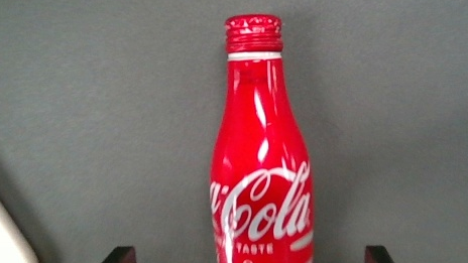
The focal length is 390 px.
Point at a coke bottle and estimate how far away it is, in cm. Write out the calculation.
Location: (261, 212)
Opposite edges: (210, 190), (313, 186)
Span in pixels = √((313 - 210)² + (190 - 186)²) = 103 px
Real span ≈ 4.6 cm
Distance = focal length × real span / span in pixels = 390 × 4.6 / 103 = 17.4 cm
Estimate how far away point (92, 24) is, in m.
0.211
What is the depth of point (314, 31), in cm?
20.9
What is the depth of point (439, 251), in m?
0.221
